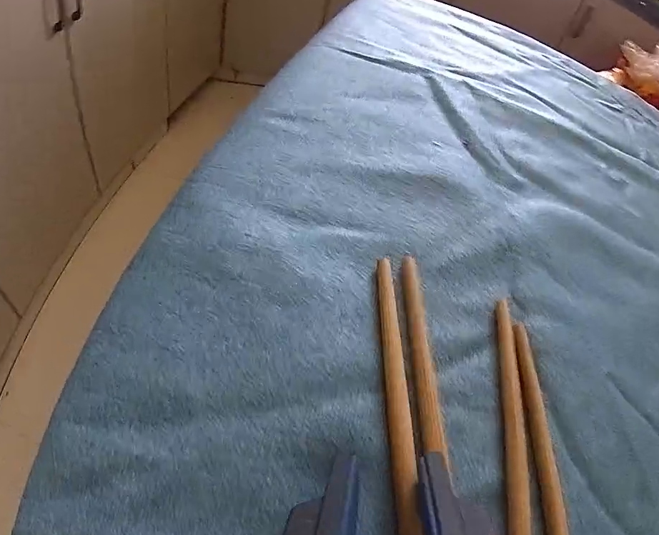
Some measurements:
Q: How far off is pixel <409, 445> from whoever took this picture? Round it.
A: That's 12cm.
Q: camera to pixel <129, 95> distance pls
Round it.
A: The camera is 103cm from pixel <129, 95>.
Q: From the camera, how far is pixel <174, 114>? Round it.
A: I'd estimate 140cm.
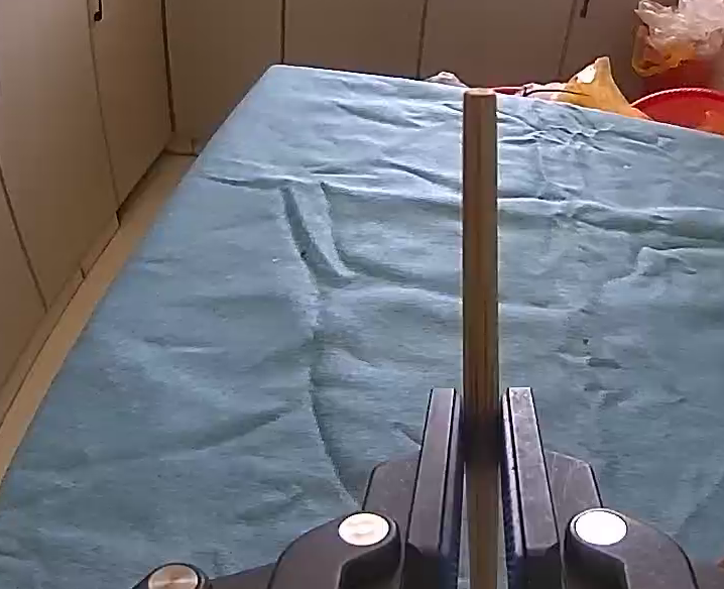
Q: How far off is pixel <65, 312> from whoever took this picture? Round it.
A: That's 134cm.
Q: camera to pixel <289, 163> distance pls
Round it.
A: The camera is 49cm from pixel <289, 163>.
Q: From the camera, how far is pixel <181, 520>? Round it.
A: I'd estimate 27cm.
